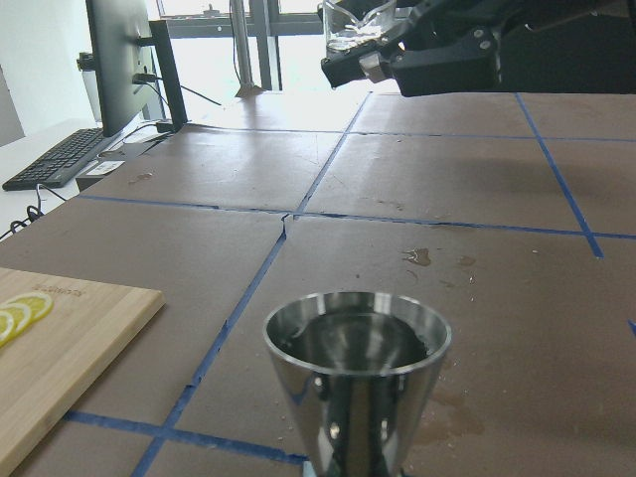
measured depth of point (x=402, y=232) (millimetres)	635
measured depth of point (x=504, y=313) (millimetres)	479
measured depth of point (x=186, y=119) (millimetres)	1208
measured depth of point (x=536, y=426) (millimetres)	361
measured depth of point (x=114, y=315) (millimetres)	476
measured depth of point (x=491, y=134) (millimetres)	977
